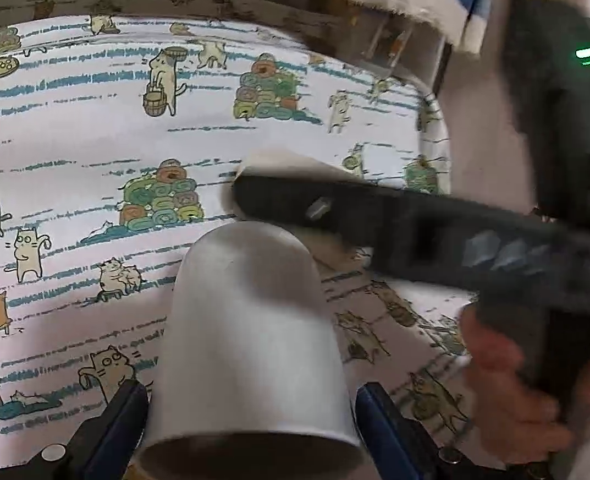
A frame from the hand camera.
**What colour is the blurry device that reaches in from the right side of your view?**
It is black.

**Estimate depth: point [374, 201]. (Unit: millimeters) Tell me briefly.**
Maybe 75 mm.

**Hey, which is nearer the camera, point [188, 245] or point [246, 26]? Tell me briefly.**
Point [188, 245] is nearer the lens.

**Point [485, 445] and the grey-white cup near [251, 352]: which of them is farther from the lens? Tell me briefly.**
Looks like point [485, 445].

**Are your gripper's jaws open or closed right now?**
Open, around a pale object.

**Range to point [185, 403] (millimeters)? Tell me briefly.**
80 mm.

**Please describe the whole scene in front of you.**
A smooth, rounded pale object sits close to the camera, between two dark jaw tips at the bottom of the view. Behind it is a light cloth with wavy teal stripes and small cartoon animals, with another pale object partly hidden on it. On the right, a hand is next to a blurry black device that reaches across the view.

